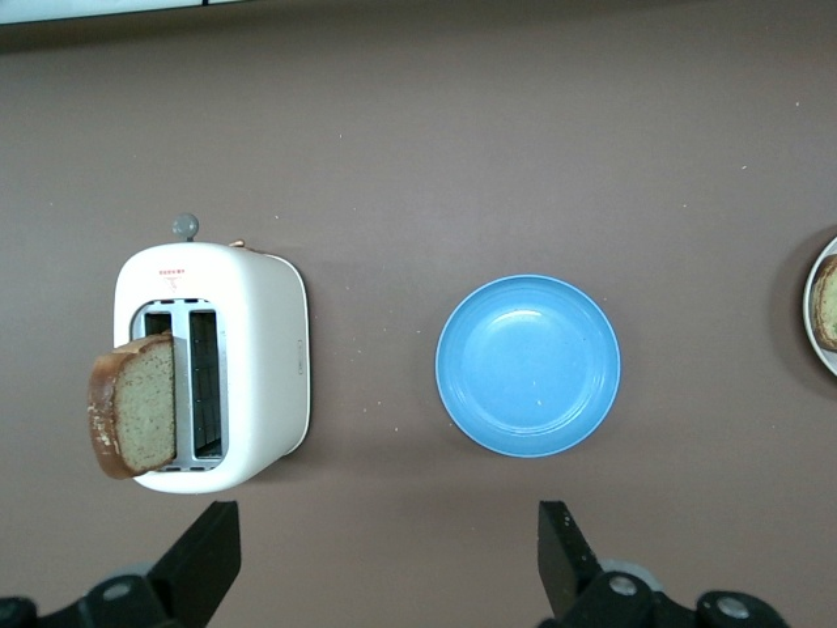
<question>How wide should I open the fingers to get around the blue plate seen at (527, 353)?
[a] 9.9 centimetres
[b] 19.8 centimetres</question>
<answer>[b] 19.8 centimetres</answer>
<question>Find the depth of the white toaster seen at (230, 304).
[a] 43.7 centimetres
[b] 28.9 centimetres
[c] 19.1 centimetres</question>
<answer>[a] 43.7 centimetres</answer>
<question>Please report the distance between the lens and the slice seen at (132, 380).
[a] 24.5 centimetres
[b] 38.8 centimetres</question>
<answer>[b] 38.8 centimetres</answer>
